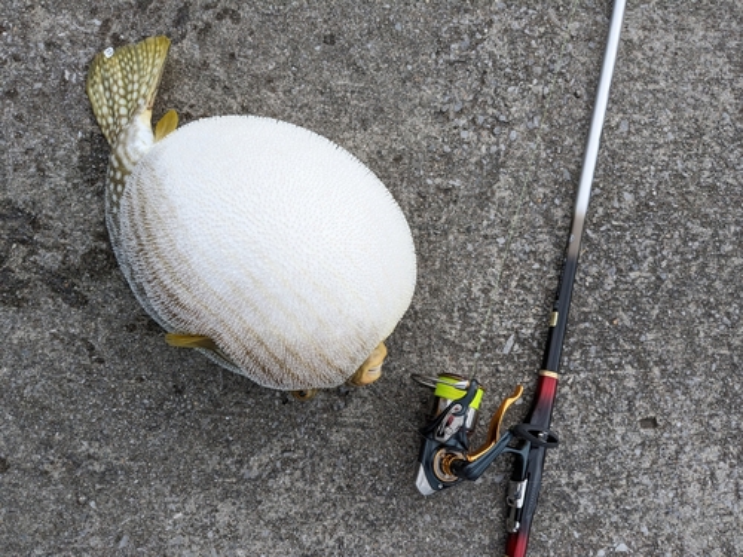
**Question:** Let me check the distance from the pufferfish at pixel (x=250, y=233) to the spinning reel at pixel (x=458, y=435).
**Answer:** That's roughly 29 cm.

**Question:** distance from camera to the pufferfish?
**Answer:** Maybe 75 cm.

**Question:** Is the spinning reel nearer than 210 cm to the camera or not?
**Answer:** Yep

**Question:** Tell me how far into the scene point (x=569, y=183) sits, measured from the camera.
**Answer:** Point (x=569, y=183) sits about 98 cm away.

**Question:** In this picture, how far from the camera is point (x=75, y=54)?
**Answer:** Close to 95 cm.

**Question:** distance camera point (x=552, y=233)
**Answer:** It's about 98 cm away.

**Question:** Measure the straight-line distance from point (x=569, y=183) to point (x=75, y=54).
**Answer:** It's about 48 cm.

